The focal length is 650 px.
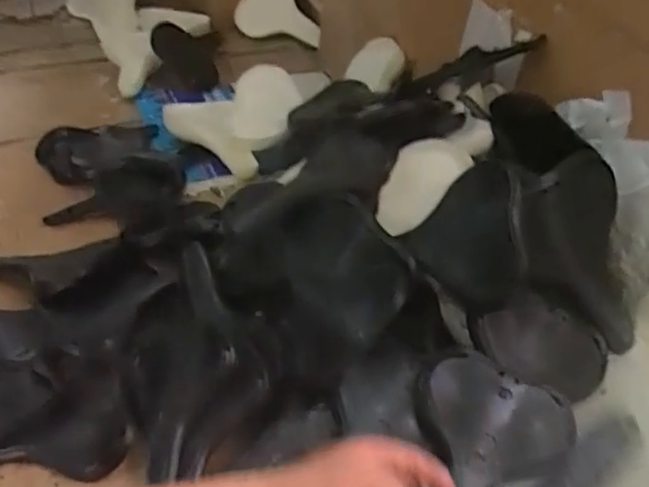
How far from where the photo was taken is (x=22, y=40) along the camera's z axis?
5.769ft

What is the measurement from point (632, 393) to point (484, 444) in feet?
0.83

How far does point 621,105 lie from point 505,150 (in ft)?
0.53

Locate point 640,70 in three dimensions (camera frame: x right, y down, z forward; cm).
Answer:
(46.3, -24.8, 99.3)

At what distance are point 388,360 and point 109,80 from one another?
1149 millimetres

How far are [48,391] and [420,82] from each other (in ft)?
2.46

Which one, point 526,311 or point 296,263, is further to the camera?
point 296,263

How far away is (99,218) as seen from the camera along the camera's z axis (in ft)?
3.91

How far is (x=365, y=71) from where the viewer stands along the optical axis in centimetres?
141.6

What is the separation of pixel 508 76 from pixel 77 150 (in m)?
0.83

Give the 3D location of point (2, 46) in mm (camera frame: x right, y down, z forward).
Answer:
(-820, -491, 1729)

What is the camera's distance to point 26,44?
5.723 ft

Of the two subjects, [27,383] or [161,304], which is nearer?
[27,383]

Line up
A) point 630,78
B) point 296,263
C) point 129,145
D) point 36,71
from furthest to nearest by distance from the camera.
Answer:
1. point 36,71
2. point 129,145
3. point 630,78
4. point 296,263

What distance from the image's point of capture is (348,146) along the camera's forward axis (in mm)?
1029

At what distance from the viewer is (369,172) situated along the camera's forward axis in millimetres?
917

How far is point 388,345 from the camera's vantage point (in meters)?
0.74

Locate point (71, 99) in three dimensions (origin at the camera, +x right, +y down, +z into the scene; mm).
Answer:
(-589, -325, 1560)

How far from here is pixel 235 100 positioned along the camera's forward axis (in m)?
1.49

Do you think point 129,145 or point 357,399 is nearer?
point 357,399

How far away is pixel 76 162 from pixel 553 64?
88.5 centimetres

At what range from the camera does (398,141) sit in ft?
3.16

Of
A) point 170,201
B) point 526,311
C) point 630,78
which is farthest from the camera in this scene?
point 170,201
